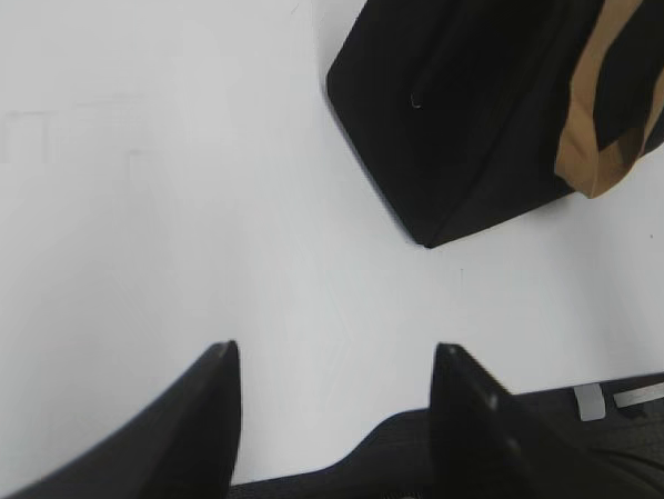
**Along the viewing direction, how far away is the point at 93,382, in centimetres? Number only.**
31

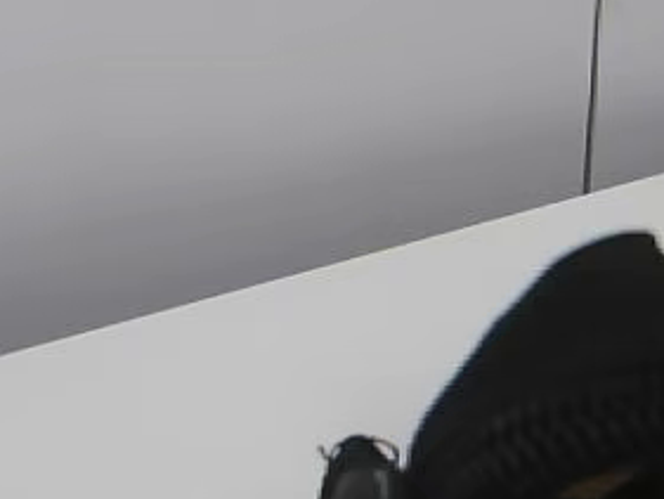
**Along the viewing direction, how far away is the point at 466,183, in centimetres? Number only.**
66

